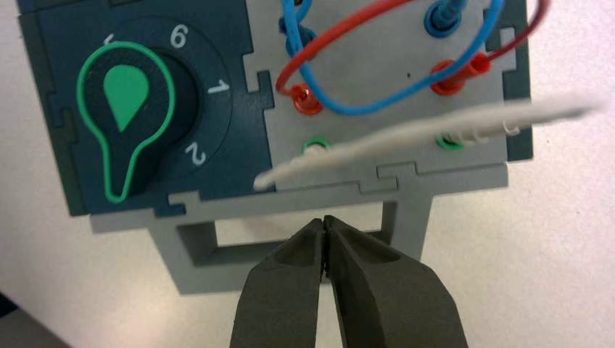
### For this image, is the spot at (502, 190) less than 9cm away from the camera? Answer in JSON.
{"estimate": false}

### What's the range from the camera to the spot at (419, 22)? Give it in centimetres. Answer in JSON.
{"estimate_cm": 12.4}

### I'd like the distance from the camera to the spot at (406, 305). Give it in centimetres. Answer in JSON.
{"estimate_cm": 7.1}

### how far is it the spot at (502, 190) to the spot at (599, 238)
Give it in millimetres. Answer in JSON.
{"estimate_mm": 72}

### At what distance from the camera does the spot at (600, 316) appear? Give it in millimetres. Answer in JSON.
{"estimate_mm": 216}

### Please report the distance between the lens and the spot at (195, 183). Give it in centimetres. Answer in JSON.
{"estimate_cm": 14.5}

